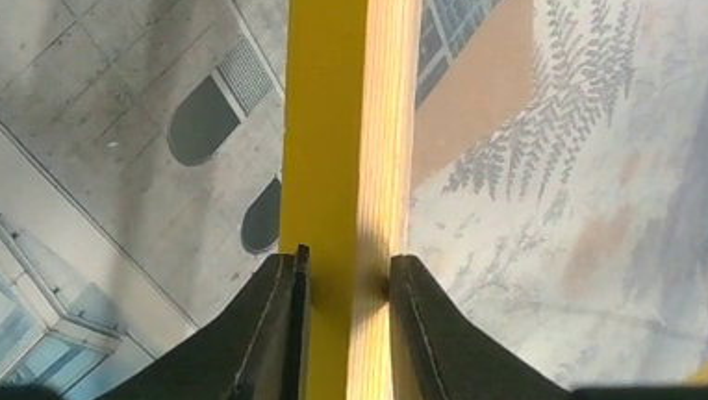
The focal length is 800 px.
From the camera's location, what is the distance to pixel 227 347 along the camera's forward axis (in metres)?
0.096

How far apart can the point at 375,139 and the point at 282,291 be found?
0.033m

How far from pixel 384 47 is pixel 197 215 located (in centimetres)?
7.2

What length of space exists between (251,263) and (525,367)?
0.125 m

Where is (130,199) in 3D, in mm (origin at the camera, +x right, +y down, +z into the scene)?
(-48, 0, 170)

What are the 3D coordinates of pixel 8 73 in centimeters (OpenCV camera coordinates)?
(-6.1, -2.3, 14.0)

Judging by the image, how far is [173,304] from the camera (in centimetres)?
19.1

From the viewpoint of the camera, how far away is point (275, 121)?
0.196 meters

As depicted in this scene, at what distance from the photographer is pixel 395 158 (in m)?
0.143

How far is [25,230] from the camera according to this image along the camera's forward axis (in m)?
0.154

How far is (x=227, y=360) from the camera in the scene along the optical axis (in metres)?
0.092

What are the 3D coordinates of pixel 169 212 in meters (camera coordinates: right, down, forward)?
(-0.041, 0.003, 0.180)

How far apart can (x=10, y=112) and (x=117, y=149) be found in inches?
0.98

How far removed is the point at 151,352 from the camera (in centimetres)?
19.0

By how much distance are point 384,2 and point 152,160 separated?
66mm

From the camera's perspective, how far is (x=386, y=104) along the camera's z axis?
13.9 cm

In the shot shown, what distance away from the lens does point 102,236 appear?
0.168m
